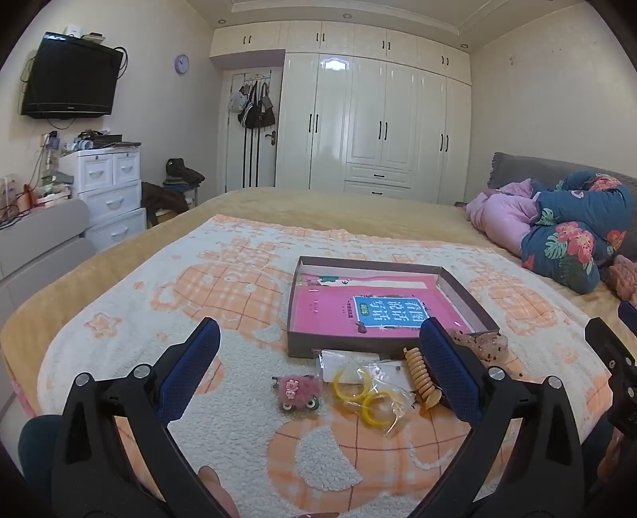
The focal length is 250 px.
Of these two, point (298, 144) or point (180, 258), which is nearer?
point (180, 258)

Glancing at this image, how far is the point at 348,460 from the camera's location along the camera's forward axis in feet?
0.487

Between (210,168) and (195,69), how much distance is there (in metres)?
1.381

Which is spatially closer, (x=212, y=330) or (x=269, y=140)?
(x=212, y=330)

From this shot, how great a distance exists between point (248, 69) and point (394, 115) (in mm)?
2099

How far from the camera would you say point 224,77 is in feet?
8.669

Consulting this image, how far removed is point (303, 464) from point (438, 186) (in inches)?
121.07

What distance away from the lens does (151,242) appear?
55.2cm

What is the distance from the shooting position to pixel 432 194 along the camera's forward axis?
8.823ft

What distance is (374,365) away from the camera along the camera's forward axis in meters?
0.242

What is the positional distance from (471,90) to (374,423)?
3.564 metres

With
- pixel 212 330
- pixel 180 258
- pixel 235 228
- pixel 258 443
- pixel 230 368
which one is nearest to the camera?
pixel 212 330

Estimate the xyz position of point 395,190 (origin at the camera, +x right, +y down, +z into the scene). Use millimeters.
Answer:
(905, -745, 2707)

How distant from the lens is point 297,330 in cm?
31.6

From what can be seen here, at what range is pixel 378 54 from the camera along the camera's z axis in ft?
6.943

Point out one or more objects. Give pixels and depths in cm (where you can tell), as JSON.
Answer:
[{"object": "wall television", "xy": [69, 78]}, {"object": "sheer bow clip", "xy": [483, 346], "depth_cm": 22.3}, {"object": "fuzzy pink hair clip", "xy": [296, 391], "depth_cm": 19.3}, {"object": "shallow grey box", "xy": [296, 339], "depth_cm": 26.2}, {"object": "yellow spiral hair tie", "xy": [419, 377]}]

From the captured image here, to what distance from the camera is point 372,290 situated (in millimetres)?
438

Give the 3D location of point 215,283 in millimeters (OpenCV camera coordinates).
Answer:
(-179, 52, 403)
